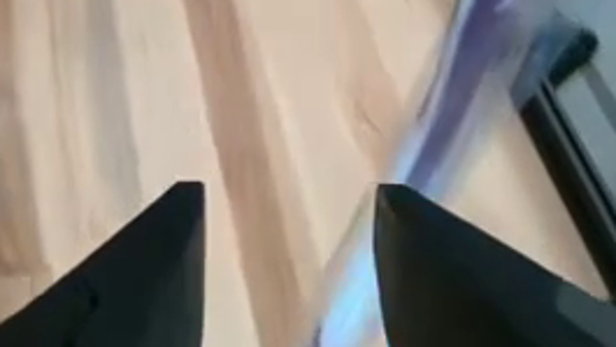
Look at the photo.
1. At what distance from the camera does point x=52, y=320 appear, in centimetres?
6.6
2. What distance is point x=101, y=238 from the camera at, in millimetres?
340
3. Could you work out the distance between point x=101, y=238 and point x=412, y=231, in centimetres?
27.0
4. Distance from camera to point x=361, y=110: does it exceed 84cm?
no
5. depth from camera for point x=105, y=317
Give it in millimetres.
67
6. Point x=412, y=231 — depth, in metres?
0.092
